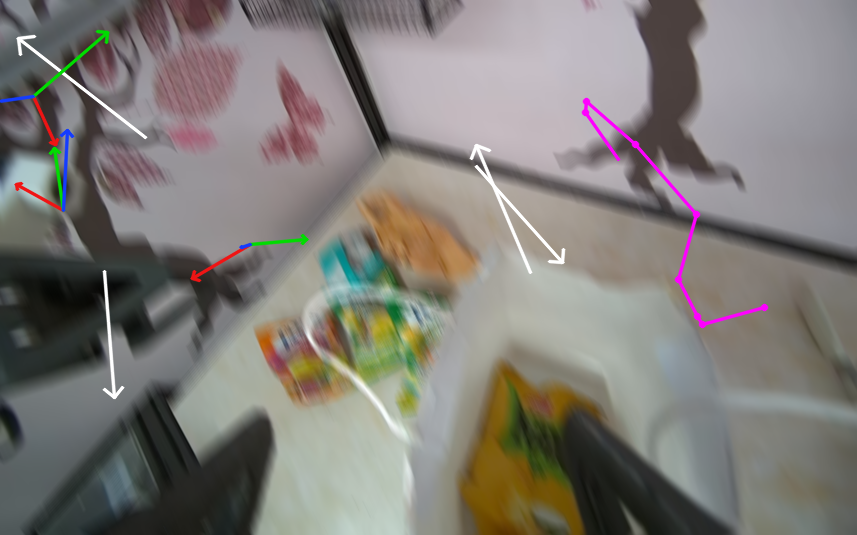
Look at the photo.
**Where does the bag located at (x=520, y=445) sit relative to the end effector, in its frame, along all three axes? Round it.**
right by 12 cm, then down by 25 cm, then forward by 15 cm

